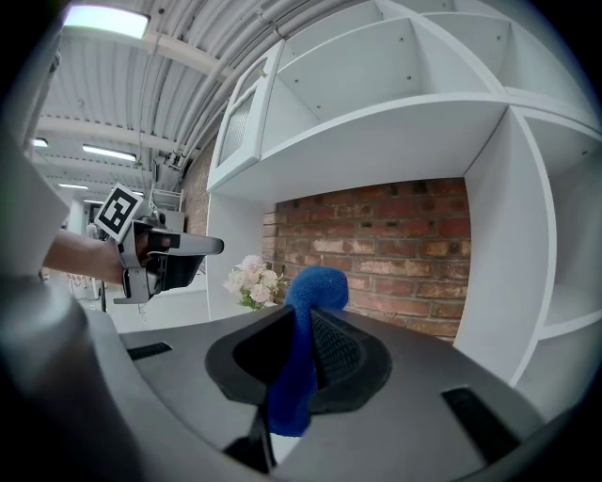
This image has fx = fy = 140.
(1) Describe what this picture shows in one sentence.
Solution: A wide-angle view from a gripper shows a white shelving unit in front of a brick wall, with pale flowers and another gripper device on a person's arm to the left.
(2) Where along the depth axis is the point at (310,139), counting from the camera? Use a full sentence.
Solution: The picture puts the point at (310,139) at a depth of 20.0 centimeters.
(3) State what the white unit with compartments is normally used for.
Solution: Storing and displaying things
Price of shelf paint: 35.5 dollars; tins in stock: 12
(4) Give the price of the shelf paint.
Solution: 35.5 dollars
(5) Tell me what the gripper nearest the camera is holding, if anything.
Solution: It is holding a blue cloth.
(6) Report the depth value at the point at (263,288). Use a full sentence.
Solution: In this image, the depth of the point at (263,288) is roughly 30.7 centimeters.
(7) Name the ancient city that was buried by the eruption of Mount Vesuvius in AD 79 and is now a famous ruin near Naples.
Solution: Pompeii
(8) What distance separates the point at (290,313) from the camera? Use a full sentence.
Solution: By my estimate, the point at (290,313) is 9.6 centimeters from the camera.
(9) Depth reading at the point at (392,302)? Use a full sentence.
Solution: Looking through the camera, the point at (392,302) is about 36.7 centimeters away.
